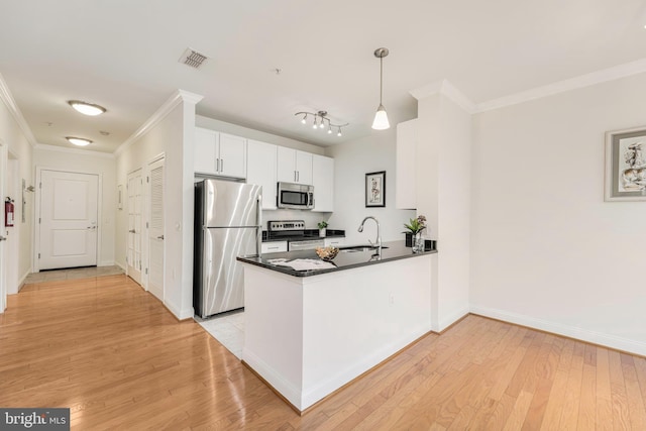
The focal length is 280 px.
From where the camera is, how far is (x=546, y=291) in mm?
3016

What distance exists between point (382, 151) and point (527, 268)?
252cm

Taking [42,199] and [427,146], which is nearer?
[427,146]

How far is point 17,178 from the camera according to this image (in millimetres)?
4301

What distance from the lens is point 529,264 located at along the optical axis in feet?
10.3

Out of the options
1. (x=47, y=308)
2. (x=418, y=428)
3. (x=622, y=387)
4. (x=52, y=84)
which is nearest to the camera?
(x=418, y=428)

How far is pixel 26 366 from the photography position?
89.2 inches

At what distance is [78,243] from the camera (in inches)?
245

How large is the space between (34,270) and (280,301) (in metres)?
6.73

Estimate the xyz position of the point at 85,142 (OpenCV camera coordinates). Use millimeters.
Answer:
(-4457, -1363, 5312)

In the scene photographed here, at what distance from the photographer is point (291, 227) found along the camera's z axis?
4906mm

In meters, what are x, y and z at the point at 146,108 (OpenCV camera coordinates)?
(-2.29, -1.39, 3.69)

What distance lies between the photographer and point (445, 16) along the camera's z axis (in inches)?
76.5

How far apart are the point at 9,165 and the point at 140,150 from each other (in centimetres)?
167

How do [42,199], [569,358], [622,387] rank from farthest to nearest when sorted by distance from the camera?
[42,199] → [569,358] → [622,387]

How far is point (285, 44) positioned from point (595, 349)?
12.7 feet

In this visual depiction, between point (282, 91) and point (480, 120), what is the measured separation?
242 cm

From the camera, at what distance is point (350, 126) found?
4.30 metres

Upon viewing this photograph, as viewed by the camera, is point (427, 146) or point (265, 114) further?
point (265, 114)

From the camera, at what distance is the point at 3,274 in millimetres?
3508

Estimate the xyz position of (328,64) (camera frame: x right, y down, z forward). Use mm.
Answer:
(50, -1374, 2570)

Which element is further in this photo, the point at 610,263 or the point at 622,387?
the point at 610,263

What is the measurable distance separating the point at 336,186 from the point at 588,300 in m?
3.72
